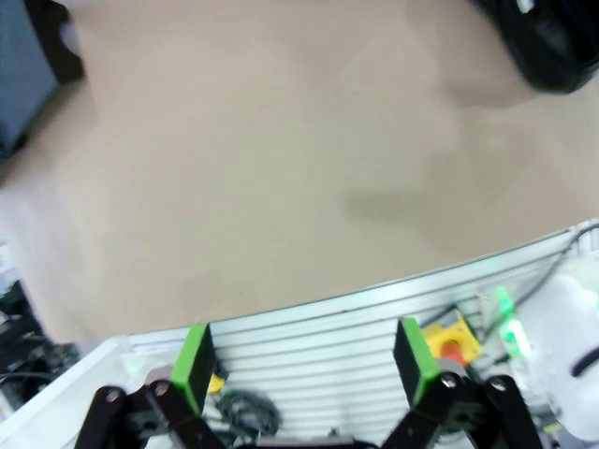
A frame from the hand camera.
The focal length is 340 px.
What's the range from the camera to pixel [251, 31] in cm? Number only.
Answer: 32.9
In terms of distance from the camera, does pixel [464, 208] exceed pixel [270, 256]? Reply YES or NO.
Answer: NO
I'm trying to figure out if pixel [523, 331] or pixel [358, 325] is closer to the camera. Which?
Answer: pixel [523, 331]
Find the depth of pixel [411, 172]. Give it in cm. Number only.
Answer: 33.1
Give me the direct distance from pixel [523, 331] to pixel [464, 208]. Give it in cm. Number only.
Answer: 24.6
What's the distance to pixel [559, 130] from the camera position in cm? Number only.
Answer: 27.1
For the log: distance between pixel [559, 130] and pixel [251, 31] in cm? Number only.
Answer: 35.0
